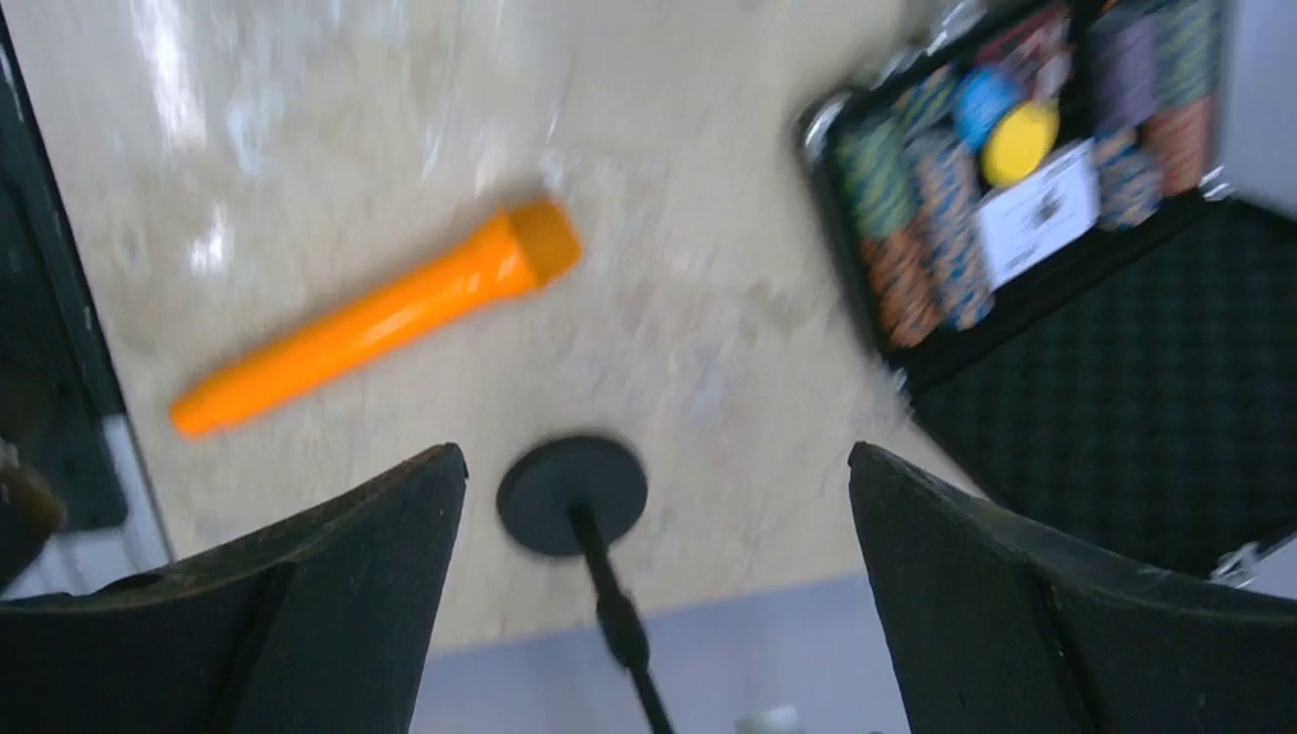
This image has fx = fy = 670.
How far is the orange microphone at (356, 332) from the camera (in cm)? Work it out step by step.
Real span ≈ 24.1 cm
Edges: (173, 424), (571, 225)
Apparent span = √((571 − 173)² + (424 − 225)²) = 445 px
Distance from the camera = focal length × real span ÷ apparent span = 670 × 24.1 ÷ 445 = 36.3 cm
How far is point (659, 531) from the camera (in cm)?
53.9
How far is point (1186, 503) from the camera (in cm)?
38.2
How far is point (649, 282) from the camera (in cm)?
42.5
